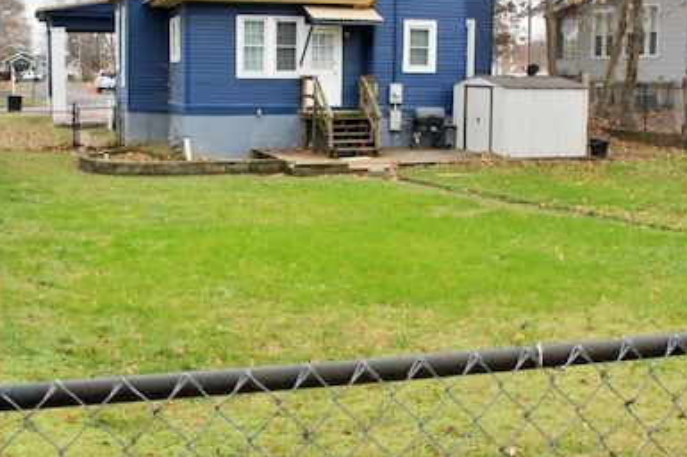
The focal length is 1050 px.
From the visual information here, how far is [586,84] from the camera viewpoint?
2719 centimetres

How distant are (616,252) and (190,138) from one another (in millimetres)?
14910

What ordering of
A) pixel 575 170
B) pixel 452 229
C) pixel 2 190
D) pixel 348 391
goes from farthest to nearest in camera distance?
pixel 575 170 → pixel 2 190 → pixel 452 229 → pixel 348 391

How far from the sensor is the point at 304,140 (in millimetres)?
26122

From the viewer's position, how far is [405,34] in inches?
1066

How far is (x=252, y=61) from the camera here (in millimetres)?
26164

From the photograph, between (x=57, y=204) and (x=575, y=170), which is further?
(x=575, y=170)

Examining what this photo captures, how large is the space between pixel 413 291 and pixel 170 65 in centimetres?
1922

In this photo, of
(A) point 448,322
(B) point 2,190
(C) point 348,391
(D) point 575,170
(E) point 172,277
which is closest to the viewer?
(C) point 348,391

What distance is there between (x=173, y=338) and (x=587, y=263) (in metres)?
5.38

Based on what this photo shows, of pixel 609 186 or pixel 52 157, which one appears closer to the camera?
pixel 609 186

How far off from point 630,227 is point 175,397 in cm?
1336

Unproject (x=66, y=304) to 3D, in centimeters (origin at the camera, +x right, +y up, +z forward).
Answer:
(-252, -69, 957)

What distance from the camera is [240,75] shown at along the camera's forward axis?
85.5 feet

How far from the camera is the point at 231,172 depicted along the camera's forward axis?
2286 centimetres

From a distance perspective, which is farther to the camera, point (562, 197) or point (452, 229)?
point (562, 197)

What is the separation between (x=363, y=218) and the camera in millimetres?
15532

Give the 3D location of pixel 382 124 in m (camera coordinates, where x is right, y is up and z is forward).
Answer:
(1.01, 2.70, 27.09)

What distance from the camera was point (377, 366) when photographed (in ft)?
8.02

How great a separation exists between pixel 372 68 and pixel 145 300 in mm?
18037

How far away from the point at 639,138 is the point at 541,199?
41.4ft

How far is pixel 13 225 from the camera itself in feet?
46.8

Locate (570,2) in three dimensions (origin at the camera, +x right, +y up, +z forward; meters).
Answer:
(8.60, 8.57, 39.79)
